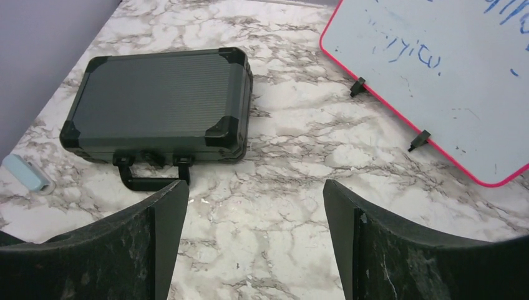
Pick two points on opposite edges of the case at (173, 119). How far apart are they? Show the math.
True span ≈ 33.8 cm
Edges: (62, 128), (248, 114)
Span in pixels = √((248 - 62)² + (128 - 114)²) = 187 px
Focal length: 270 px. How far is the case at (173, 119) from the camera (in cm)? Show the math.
Distance from the camera = focal length × true span / span in pixels = 270 × 33.8 / 187 = 48.8 cm
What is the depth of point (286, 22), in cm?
65.6
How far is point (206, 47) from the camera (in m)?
0.658
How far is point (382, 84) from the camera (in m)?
0.494
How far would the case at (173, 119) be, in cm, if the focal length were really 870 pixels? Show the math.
Distance from the camera = focal length × true span / span in pixels = 870 × 33.8 / 187 = 157.3 cm
